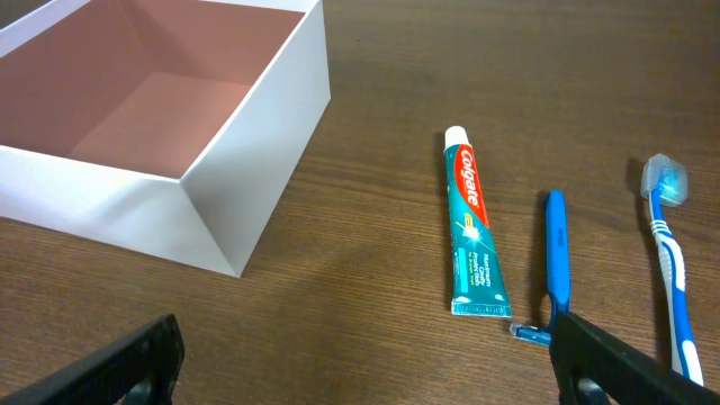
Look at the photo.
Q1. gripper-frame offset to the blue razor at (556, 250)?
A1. Right: 121 mm, down: 48 mm, forward: 118 mm.

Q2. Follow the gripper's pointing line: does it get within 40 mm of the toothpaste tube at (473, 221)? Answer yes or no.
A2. No.

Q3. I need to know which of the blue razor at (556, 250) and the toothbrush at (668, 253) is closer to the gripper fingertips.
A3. The blue razor.

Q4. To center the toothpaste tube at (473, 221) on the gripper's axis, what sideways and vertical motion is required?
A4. Right: 73 mm, down: 37 mm.

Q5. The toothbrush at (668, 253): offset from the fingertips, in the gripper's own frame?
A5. Right: 190 mm, down: 50 mm, forward: 118 mm.

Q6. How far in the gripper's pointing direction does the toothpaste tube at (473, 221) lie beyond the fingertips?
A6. 134 mm.

